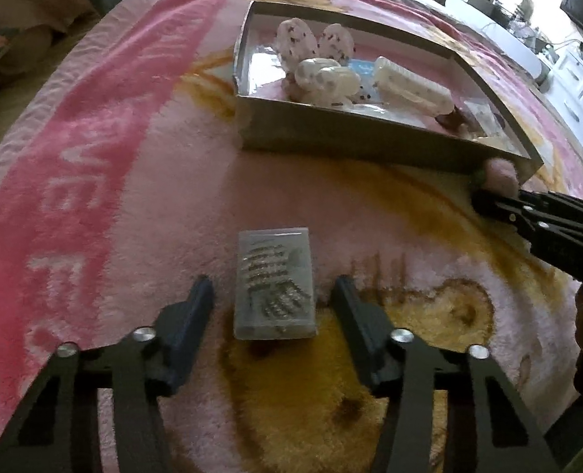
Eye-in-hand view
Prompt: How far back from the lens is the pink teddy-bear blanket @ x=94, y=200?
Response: About 0.128 m from the camera.

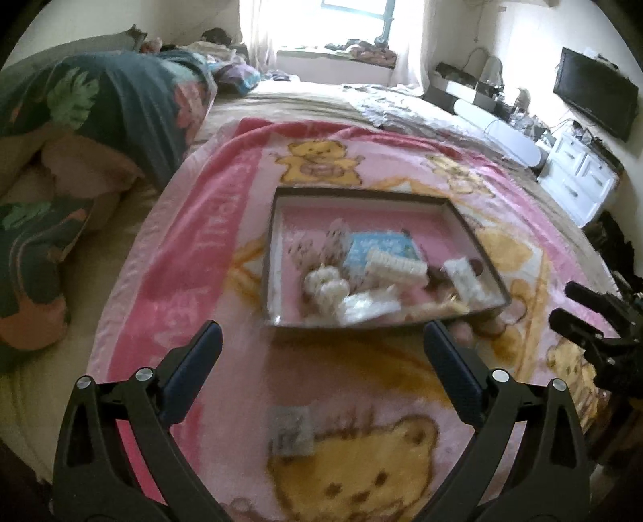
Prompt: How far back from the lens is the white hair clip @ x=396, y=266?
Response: About 0.268 m from the camera.

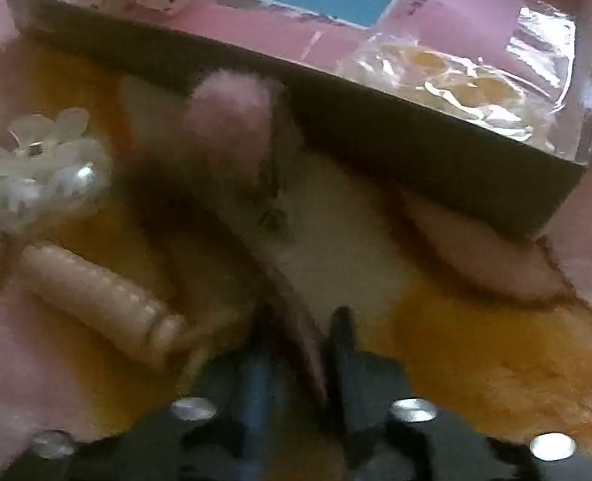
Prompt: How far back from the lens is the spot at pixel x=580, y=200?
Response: About 0.151 m from the camera.

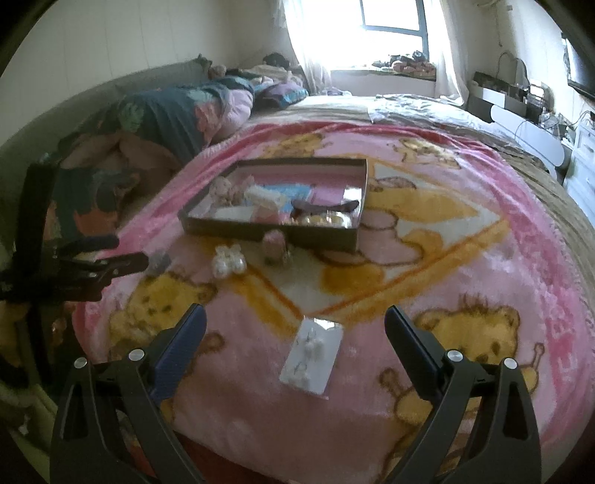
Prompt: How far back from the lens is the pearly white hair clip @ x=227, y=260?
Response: About 0.271 m from the camera.

